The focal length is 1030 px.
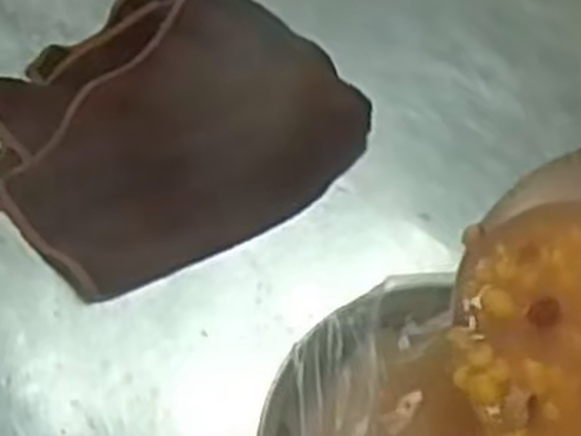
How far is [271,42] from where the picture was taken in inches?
21.95

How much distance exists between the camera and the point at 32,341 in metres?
0.475

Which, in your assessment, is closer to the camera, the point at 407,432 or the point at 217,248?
the point at 407,432

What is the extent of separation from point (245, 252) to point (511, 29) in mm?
212

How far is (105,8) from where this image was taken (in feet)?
1.940

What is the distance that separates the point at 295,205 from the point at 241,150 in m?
0.040

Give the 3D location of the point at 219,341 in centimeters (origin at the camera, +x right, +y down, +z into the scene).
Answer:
(-3.3, 5.7, 47.8)

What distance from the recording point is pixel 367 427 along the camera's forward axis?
363mm

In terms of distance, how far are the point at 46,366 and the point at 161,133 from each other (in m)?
0.134

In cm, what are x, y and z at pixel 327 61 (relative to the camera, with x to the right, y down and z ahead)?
(1.9, -8.4, 55.8)

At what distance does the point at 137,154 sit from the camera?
0.521m

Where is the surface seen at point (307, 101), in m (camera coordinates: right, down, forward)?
(0.009, -0.061, 0.542)

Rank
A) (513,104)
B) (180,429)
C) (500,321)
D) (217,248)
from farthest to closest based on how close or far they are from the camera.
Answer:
1. (513,104)
2. (217,248)
3. (180,429)
4. (500,321)

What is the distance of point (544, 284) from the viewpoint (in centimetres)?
35.3

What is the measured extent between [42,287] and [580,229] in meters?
0.257

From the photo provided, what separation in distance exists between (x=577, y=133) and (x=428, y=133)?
78mm

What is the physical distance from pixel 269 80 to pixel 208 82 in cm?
3.2

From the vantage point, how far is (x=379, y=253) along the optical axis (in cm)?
50.7

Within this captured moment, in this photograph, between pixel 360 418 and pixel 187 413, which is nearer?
pixel 360 418

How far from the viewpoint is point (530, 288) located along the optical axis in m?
0.352

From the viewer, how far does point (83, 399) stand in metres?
0.458

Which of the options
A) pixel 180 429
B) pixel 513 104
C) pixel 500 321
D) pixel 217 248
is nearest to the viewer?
pixel 500 321

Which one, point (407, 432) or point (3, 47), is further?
point (3, 47)
